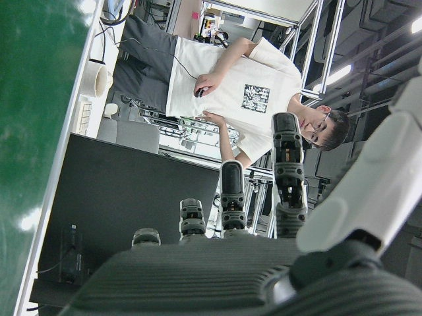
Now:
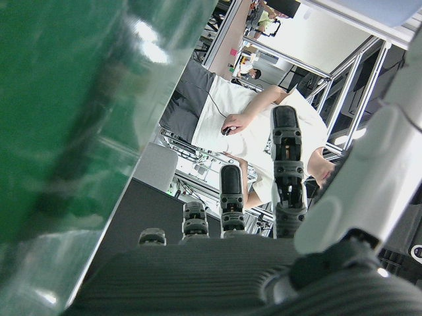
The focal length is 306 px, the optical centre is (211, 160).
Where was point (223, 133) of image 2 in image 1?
[197, 95]
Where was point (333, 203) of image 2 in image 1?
on the gripper
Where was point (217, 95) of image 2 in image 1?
[183, 57]
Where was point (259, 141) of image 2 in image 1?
[235, 98]
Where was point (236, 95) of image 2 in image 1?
[203, 54]
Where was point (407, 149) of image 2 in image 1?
moved
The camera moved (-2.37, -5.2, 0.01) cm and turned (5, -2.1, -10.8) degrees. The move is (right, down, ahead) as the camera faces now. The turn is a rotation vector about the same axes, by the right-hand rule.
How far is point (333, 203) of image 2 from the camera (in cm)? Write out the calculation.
Match in image 1: it moves with the camera, so can't triangulate
Depth by eye ≈ 7.5 cm
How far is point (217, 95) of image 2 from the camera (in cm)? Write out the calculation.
Match in image 1: (183, 57)
Lens distortion: small
Without the rotation = (183, 57) rotated by (-5, 2.1, 10.8) degrees = (212, 84)
Disparity in y = 84 − 95 = -11 px
Pixels from centre = 84 − 160 = -76 px
Depth = (focal length × move down − pixels from centre × move ahead) ÷ disparity = (306 × (-5.2) − (-76) × 0.01) ÷ (-11) = (-1591.2 − (-0.76)) ÷ (-11) = -1590.44 ÷ (-11) = 144.6 cm
